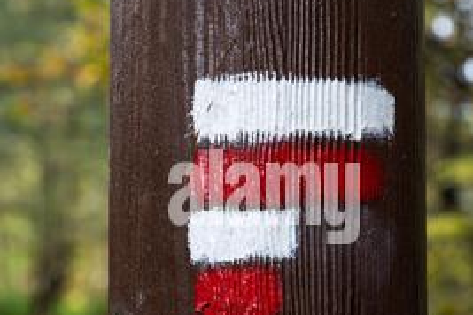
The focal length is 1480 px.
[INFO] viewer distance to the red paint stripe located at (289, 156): 71.6cm
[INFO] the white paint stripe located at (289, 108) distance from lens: 71.9cm
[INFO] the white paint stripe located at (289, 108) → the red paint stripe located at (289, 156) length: 2.4cm
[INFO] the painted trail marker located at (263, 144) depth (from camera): 71.9cm
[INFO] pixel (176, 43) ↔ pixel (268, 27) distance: 4.7cm
